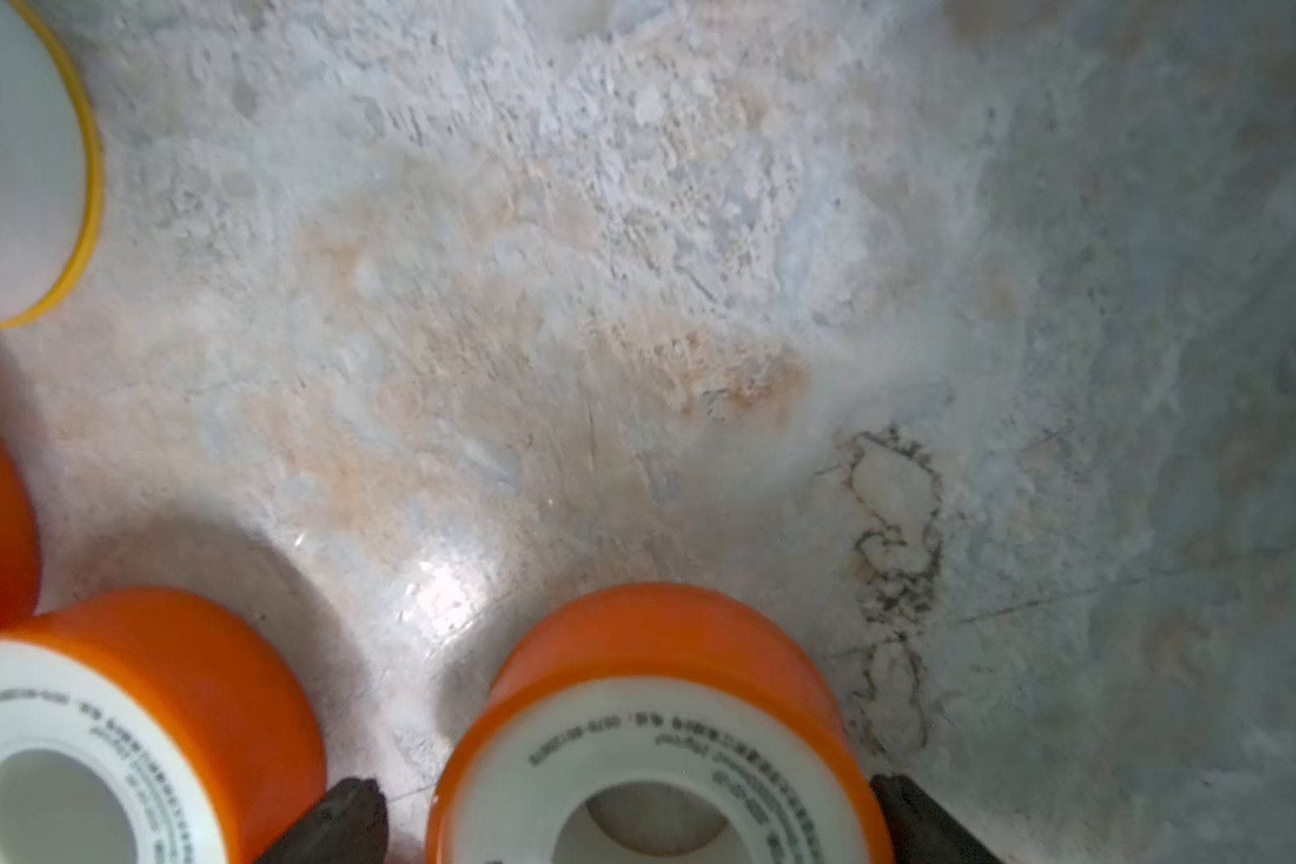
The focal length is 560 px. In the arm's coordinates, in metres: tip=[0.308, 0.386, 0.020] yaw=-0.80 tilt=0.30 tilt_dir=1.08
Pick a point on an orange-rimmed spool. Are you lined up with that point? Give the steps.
Orange-rimmed spool: pixel (659, 688)
Where the gripper would land: (624, 748)
Gap right in the picture ≈ 0.007 m
Gap up in the picture ≈ 0.028 m
Picture right, in the arm's axes = (cos(yaw), sin(yaw)) = (cos(-0.80), sin(-0.80)) = (0.697, -0.717)
Picture up, in the arm's axes = (-sin(yaw), cos(yaw)) = (0.717, 0.697)
Move = gap right × picture right + gap up × picture up = 0.007 × (0.697, -0.717) + 0.028 × (0.717, 0.697) = (0.025, 0.014) m
Target = tip + move = (0.308, 0.386) + (0.025, 0.014) = (0.333, 0.400) m
Distance to move = √(0.025² + 0.014²) = 0.029 m
Lined up (within 0.02 m)? 0.029 ≥ 0.02, so no
